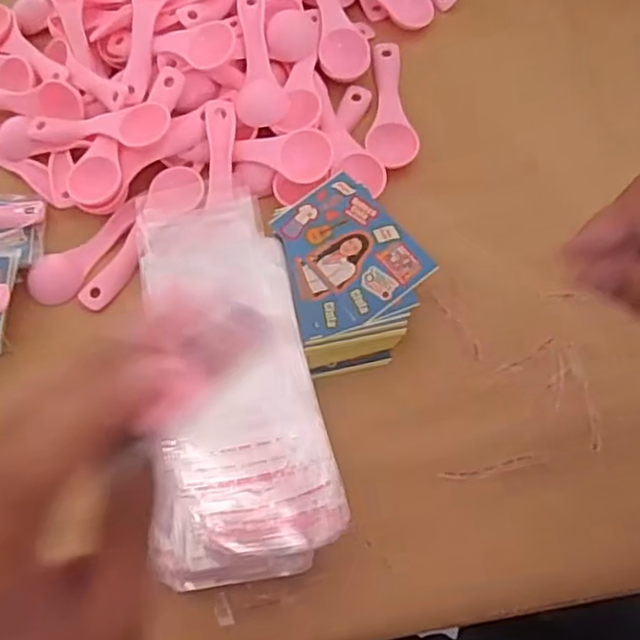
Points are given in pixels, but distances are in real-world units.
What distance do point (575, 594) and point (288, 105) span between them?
346 millimetres

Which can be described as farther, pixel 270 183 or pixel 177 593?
pixel 270 183

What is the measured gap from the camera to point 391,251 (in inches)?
15.06

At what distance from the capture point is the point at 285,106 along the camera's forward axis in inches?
17.14

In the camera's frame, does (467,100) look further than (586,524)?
Yes

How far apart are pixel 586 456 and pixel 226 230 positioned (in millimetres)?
252

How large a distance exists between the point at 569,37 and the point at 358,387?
31.9cm

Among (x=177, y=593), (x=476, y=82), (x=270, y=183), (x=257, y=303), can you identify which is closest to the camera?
(x=177, y=593)

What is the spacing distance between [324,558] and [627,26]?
444 millimetres

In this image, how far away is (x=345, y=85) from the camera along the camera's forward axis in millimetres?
461

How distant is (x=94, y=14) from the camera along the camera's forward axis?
474 mm

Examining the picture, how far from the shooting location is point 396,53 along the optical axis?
0.473m

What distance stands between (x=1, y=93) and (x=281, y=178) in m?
0.234

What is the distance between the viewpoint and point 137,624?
0.209 m

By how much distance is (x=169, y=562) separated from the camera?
0.331 metres

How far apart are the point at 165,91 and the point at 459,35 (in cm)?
22.5

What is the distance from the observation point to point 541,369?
0.381 metres

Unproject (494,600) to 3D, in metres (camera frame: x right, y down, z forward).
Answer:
(0.094, 0.151, 0.343)

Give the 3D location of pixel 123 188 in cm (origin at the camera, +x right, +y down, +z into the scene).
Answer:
(-13.1, -8.8, 42.5)

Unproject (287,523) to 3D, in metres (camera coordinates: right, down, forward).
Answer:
(-0.017, 0.103, 0.321)

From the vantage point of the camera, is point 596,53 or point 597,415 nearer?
point 597,415

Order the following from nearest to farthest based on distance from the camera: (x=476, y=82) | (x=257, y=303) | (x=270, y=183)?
(x=257, y=303) < (x=270, y=183) < (x=476, y=82)

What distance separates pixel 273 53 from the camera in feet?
1.478
